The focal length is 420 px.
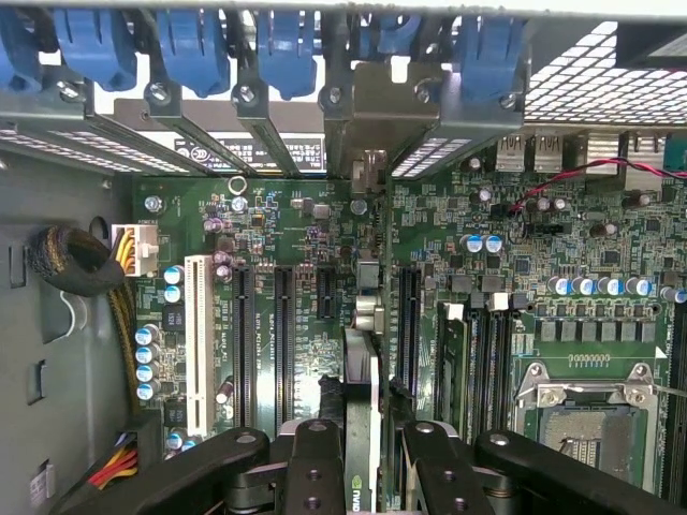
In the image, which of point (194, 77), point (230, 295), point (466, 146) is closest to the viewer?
point (194, 77)

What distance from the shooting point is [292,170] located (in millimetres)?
188

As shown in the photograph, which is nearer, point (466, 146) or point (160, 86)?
point (160, 86)

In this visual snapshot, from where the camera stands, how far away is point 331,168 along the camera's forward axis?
18.3cm

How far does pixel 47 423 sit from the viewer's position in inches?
6.16

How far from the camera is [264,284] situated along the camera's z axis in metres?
0.209

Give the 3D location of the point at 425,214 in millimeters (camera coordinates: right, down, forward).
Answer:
(41, -24, 209)

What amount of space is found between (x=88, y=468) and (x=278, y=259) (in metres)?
0.124

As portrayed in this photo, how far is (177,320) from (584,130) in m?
0.202

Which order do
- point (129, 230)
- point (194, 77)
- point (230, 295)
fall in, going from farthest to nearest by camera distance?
point (230, 295)
point (129, 230)
point (194, 77)

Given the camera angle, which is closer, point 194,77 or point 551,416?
point 194,77

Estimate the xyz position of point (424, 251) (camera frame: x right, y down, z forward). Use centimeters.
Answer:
(4.1, -0.5, 21.0)

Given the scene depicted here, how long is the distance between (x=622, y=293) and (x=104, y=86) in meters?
0.236

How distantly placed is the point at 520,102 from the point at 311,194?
0.399 feet

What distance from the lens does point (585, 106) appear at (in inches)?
5.90

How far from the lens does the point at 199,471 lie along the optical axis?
85 millimetres

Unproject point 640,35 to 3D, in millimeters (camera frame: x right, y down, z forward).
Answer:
(53, -41, 75)

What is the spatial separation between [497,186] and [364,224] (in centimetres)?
6.8

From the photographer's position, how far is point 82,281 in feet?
0.487

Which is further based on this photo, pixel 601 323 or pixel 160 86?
pixel 601 323

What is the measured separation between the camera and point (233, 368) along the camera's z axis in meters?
0.209

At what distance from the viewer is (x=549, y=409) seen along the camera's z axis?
8.49 inches

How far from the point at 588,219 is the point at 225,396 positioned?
0.200 metres
